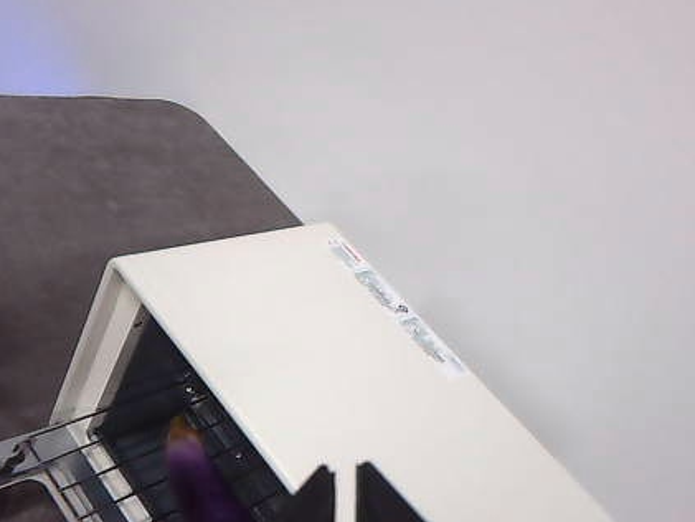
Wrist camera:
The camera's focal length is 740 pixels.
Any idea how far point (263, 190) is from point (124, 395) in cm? 54.8 cm
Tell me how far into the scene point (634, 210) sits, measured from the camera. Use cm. 72.6 cm
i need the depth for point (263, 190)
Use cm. 102.1 cm
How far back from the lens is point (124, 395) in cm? 50.8 cm
